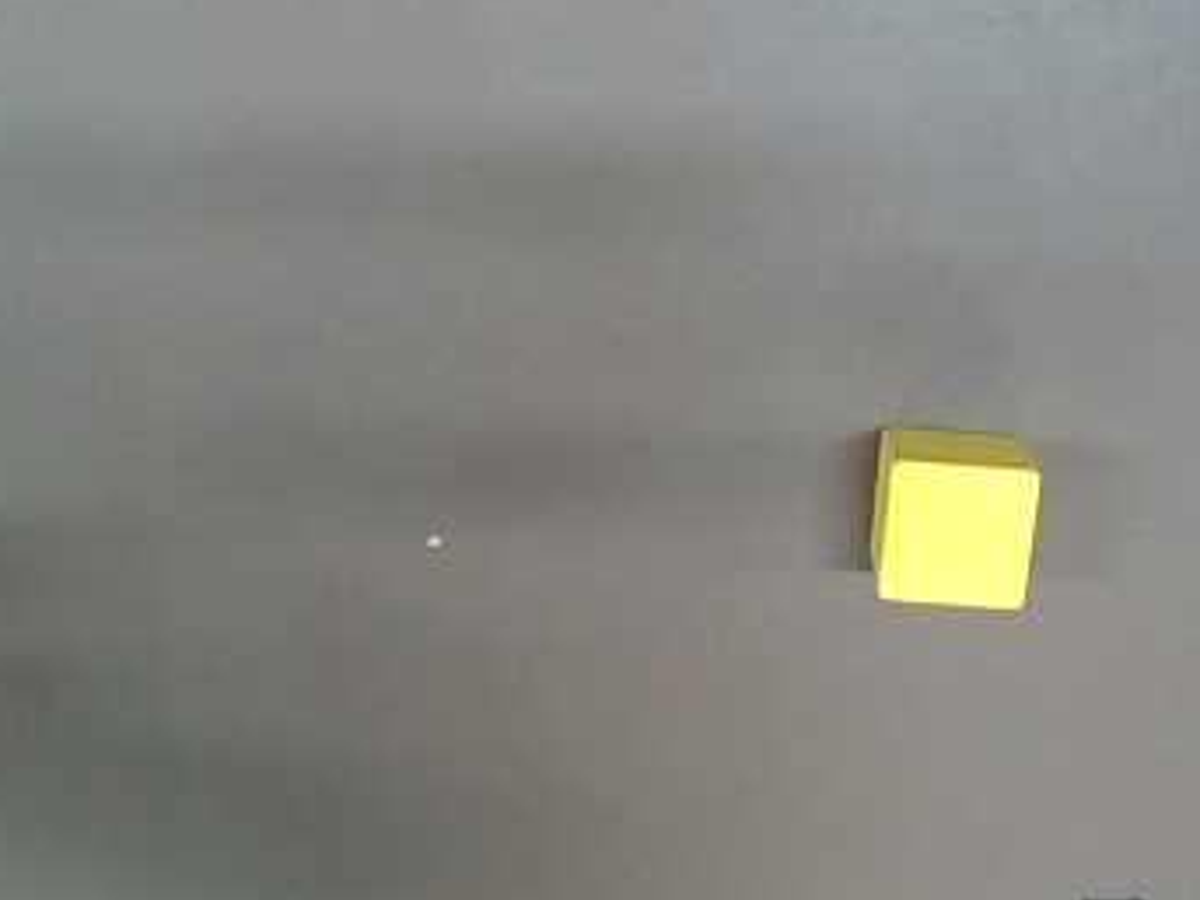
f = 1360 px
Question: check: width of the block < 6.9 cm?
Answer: Yes

